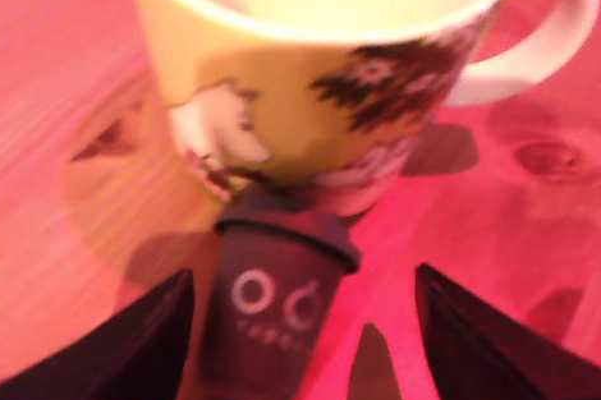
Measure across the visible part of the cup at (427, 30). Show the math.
Actual size ≈ 10.8 cm
Edges: (143, 30), (590, 30)
Size in pixels = 590 − 143 = 447 px
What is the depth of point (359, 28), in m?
0.17
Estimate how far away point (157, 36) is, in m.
0.12
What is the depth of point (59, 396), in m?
0.08
